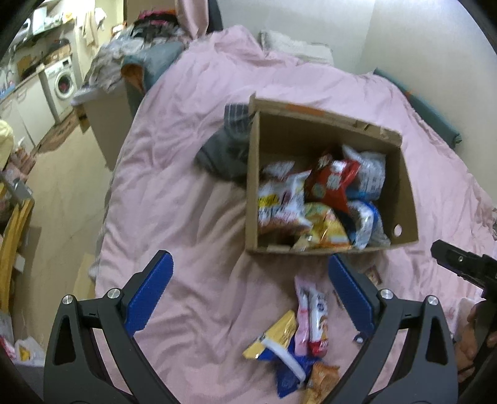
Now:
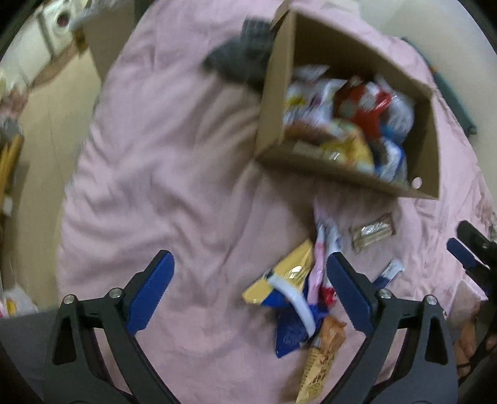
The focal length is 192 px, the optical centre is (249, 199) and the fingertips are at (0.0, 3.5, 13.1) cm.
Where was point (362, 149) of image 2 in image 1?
[334, 224]
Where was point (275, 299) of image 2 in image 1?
[268, 355]
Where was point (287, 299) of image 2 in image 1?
[275, 355]
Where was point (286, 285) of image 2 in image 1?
[274, 344]
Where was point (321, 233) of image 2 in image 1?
[305, 301]
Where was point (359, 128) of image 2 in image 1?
[328, 207]
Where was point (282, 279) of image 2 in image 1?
[271, 340]
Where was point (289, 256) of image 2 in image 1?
[277, 323]
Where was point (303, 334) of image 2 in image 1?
[295, 379]
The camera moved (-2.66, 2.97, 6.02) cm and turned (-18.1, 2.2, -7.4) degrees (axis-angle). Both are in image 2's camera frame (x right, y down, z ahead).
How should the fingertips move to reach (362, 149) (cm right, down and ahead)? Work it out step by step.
In image 1: (334, 224)
Lens distortion: too large to triangulate
Depth by eye ≈ 19.3 cm
Right of the camera ≈ 13.4 cm
Down from the camera ≈ -5.9 cm
From the fingertips = (right, down, depth) - fingertips = (13.4, -5.9, 19.3) - (0.0, 3.5, 13.1) = (13.4, -9.4, 6.2) cm
Between the fingers? no
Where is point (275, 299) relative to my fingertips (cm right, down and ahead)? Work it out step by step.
In image 1: (268, 355)
Lens distortion: too large to triangulate
Depth by eye ≈ 14.2 cm
Right of the camera ≈ 2.1 cm
Down from the camera ≈ 8.3 cm
From the fingertips = (right, down, depth) - fingertips = (2.1, 8.3, 14.2) - (0.0, 3.5, 13.1) = (2.1, 4.8, 1.1) cm
Between the fingers? no
